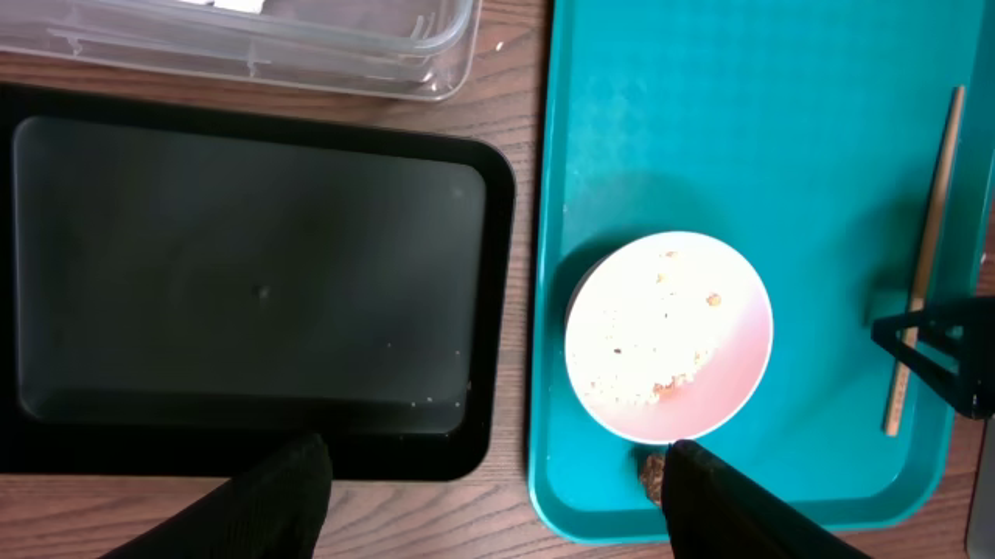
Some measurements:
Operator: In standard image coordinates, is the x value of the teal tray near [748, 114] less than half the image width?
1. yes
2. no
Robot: 2
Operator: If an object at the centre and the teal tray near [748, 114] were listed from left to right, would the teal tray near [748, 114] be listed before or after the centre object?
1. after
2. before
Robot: 1
